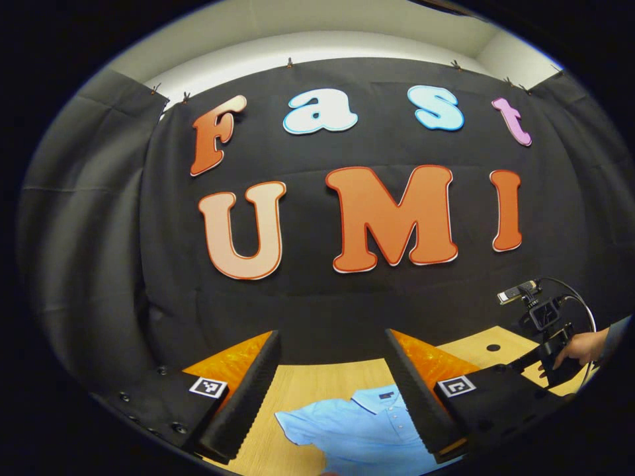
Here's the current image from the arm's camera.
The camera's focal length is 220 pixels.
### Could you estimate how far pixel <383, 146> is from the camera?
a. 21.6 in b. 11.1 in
a

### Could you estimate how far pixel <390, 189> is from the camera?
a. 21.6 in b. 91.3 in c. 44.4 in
a

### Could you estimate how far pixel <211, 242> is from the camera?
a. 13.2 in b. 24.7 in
b

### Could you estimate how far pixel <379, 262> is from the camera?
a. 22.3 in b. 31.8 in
a

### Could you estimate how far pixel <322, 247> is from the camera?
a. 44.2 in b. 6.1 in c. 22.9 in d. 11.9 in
c

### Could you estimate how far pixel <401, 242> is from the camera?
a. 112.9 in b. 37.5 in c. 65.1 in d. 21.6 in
d

